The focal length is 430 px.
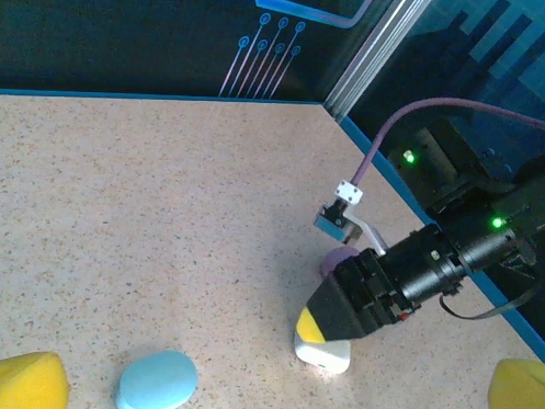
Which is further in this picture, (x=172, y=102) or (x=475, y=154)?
(x=172, y=102)

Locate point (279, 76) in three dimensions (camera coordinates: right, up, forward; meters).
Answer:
(0.011, 0.213, 0.722)

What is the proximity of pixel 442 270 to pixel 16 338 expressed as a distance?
1.078 ft

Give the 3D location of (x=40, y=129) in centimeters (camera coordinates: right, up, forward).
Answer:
(-24.1, 7.7, 44.2)

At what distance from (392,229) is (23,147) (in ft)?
1.595

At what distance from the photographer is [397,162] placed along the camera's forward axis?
374mm

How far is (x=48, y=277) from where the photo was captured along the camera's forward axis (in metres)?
0.340

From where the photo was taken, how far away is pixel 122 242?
1.301 feet

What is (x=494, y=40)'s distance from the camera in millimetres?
656

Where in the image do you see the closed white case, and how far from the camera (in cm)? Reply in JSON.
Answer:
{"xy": [322, 356], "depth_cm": 39.4}

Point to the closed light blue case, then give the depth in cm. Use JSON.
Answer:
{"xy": [156, 384], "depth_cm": 29.9}

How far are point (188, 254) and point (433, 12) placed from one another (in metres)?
0.588

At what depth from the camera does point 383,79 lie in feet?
2.620

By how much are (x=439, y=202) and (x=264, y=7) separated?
1.285 feet

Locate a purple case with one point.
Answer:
(337, 260)

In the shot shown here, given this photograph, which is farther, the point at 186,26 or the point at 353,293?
the point at 186,26

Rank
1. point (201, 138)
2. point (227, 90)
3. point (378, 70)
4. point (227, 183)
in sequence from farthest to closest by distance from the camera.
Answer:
point (378, 70) → point (227, 90) → point (201, 138) → point (227, 183)

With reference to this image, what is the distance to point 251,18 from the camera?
1.961ft

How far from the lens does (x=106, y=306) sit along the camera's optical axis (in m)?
0.347

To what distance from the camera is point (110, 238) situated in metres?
0.393
